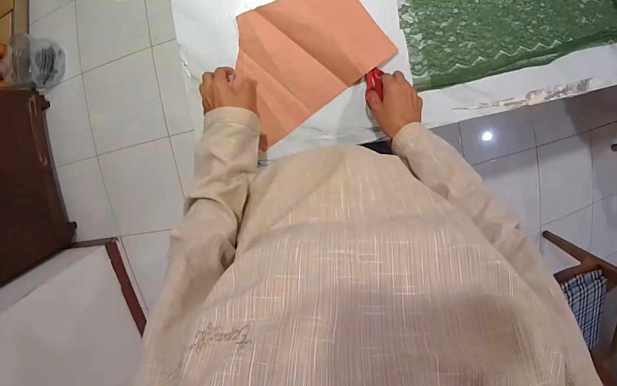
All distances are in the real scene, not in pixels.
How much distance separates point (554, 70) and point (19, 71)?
6.380ft

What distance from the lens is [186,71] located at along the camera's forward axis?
0.575 meters

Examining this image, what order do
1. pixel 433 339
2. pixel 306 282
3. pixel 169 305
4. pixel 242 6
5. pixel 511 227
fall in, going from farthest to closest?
pixel 242 6 > pixel 511 227 > pixel 169 305 > pixel 306 282 > pixel 433 339

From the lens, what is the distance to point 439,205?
350mm

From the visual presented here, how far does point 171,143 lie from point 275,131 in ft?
3.072

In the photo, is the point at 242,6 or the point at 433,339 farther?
the point at 242,6

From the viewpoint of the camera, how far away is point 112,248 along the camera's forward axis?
1.467 m

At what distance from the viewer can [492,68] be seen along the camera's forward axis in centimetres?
57.6

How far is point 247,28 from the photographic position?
0.556 meters

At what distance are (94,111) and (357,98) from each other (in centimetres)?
132.2

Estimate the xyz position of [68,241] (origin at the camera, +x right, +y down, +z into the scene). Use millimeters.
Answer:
(-1195, 286, 1453)

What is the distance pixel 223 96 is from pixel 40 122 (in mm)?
1379

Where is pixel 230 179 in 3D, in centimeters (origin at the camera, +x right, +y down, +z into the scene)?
(-10.9, -1.8, 48.1)

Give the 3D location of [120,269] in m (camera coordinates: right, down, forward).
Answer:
(-0.891, 0.390, 1.482)

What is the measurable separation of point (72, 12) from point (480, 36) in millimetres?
1710

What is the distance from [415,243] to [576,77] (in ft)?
2.170

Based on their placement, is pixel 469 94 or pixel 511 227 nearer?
pixel 511 227

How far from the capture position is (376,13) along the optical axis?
55.3 centimetres

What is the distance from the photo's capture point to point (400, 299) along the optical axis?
0.747 feet

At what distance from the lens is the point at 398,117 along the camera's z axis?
492 millimetres

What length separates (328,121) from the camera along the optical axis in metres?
0.593

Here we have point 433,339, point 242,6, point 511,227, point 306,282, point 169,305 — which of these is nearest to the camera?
point 433,339

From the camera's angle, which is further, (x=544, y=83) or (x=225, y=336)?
(x=544, y=83)
